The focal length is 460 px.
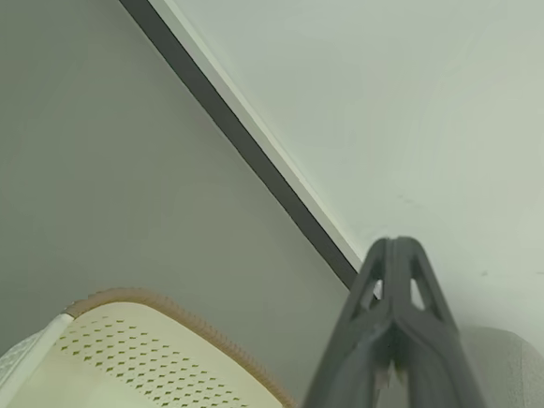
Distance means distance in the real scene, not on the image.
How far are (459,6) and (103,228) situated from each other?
1.640 feet

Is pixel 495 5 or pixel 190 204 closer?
pixel 495 5

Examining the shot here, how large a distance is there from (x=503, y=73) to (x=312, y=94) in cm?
26.2

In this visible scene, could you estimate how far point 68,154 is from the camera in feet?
1.94

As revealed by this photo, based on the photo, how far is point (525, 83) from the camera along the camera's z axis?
1.757 ft

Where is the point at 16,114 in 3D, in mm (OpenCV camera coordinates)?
(-267, -95, 565)

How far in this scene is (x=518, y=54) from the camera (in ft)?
1.71

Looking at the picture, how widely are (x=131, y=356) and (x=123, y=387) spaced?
65 mm

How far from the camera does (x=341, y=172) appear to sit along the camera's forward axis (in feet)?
2.32

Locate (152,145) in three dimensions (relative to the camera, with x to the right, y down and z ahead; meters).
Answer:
(-0.157, -0.079, 0.686)

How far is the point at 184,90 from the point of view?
722 mm

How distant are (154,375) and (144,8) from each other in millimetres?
472

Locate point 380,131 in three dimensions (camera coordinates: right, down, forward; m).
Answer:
(0.157, -0.107, 0.646)

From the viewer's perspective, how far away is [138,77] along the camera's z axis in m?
0.70

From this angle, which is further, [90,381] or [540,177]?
[540,177]

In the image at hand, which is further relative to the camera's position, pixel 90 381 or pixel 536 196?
pixel 536 196

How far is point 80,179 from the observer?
1.941 ft

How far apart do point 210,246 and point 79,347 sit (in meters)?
0.26

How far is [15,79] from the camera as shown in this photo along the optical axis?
578 mm

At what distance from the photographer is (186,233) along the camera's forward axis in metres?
0.67

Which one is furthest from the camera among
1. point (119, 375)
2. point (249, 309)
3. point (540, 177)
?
point (249, 309)

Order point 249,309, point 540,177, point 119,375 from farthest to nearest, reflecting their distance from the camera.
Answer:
point 249,309 > point 540,177 > point 119,375

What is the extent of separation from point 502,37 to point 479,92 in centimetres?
7.3
